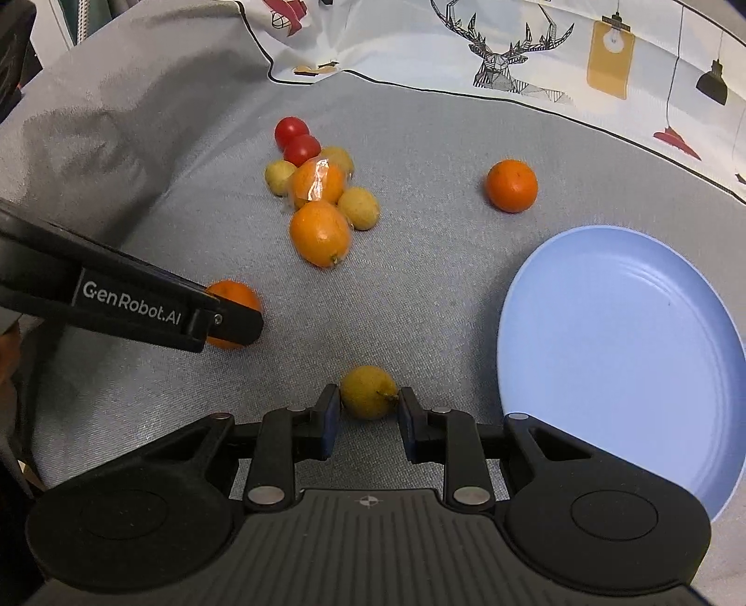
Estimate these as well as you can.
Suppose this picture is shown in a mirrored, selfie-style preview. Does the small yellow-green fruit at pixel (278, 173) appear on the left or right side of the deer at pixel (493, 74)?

right

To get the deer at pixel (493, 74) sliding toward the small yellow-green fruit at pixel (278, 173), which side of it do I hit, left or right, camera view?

right

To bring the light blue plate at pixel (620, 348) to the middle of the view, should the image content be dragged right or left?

left

